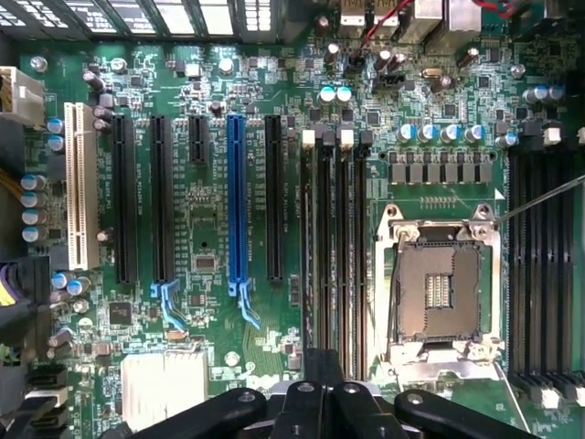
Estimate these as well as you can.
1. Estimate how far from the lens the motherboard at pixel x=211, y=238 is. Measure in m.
Maybe 0.20 m.
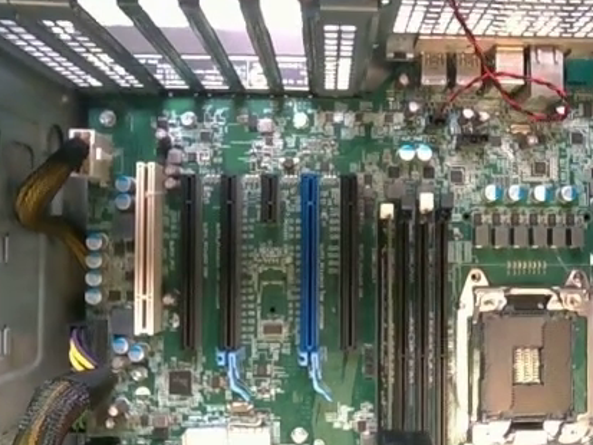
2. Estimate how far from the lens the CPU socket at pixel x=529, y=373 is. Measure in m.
Maybe 0.29 m.
